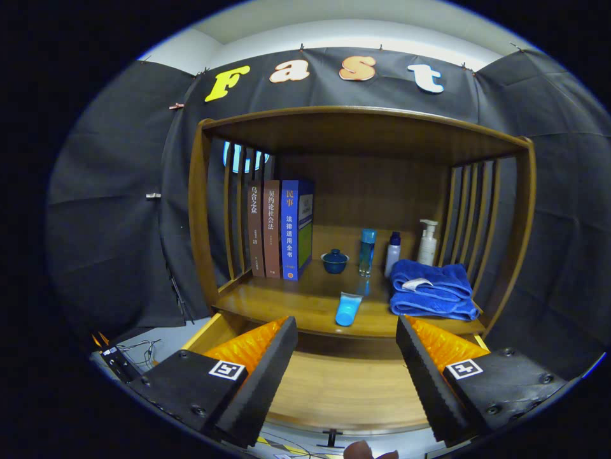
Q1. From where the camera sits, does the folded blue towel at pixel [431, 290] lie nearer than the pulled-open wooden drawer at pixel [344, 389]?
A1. No.

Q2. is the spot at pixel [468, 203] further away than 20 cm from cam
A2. Yes.

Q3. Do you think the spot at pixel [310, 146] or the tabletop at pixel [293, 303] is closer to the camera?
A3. The tabletop at pixel [293, 303].

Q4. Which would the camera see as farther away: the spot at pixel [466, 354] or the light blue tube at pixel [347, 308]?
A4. The light blue tube at pixel [347, 308].

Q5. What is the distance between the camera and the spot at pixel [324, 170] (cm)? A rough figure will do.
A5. Around 59 cm.

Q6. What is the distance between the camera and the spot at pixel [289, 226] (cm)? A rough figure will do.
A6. Around 46 cm.

